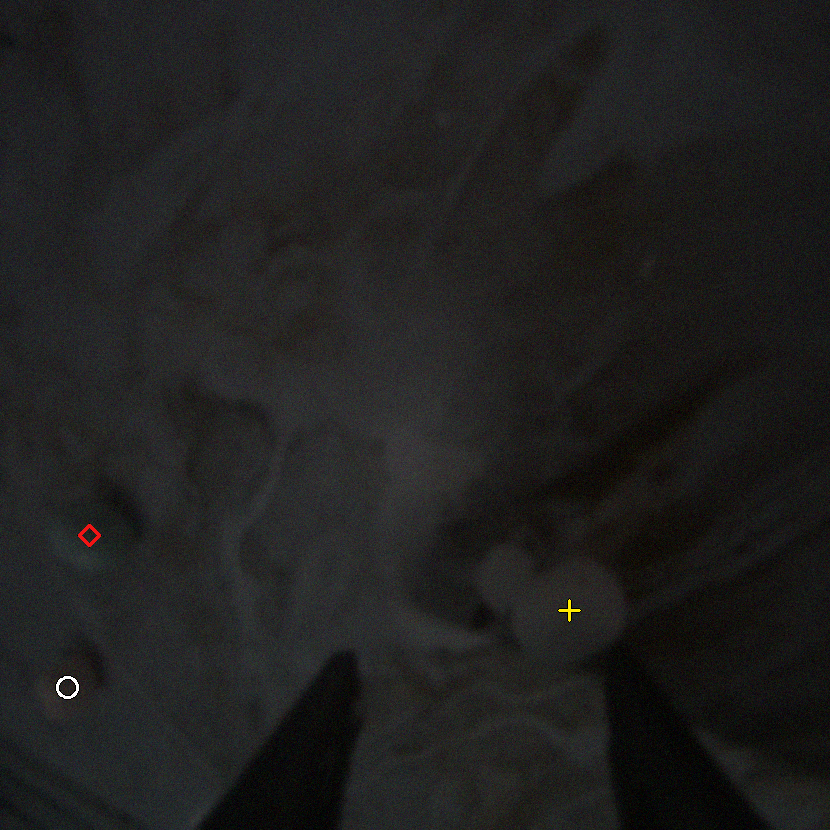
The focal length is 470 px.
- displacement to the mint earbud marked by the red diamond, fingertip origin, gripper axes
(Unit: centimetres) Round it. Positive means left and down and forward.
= (11, 0, 4)
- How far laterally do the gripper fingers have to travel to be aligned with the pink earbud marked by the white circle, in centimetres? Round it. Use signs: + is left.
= 14
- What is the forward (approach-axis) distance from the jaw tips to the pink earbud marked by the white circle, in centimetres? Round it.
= 4
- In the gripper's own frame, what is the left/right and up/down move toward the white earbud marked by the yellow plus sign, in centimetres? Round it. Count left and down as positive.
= (-2, -1)
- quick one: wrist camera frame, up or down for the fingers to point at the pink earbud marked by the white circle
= down
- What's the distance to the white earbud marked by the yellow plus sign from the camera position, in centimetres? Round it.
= 9
